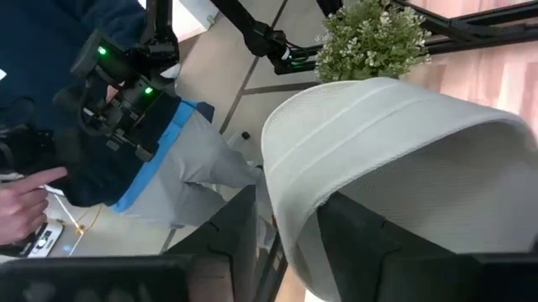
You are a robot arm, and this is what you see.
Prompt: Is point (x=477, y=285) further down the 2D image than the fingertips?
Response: yes

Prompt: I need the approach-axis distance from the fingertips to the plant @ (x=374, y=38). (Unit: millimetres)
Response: 364 mm

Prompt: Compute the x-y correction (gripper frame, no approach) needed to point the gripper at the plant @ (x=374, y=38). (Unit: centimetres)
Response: 15.7 cm right and 6.8 cm up

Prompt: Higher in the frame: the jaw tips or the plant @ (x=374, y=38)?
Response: the plant @ (x=374, y=38)

